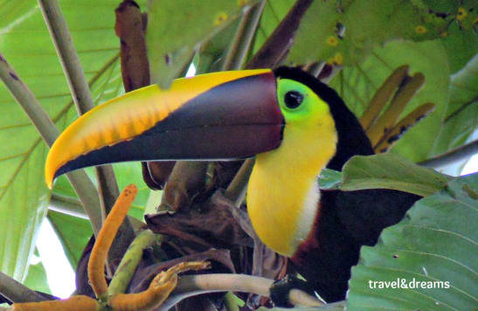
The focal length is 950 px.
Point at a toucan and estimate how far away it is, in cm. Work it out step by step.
Pixel: (276, 145)
Opposite edges: (98, 106), (402, 216)
Apparent size = √((402 − 98)² + (216 − 106)²) = 323 px
True size ≈ 22.0 cm
Depth = focal length × true size ÷ apparent size = 950 × 22.0 ÷ 323 = 64.7 cm
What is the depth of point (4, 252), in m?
0.763
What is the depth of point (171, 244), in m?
0.652
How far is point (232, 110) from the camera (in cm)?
64.2
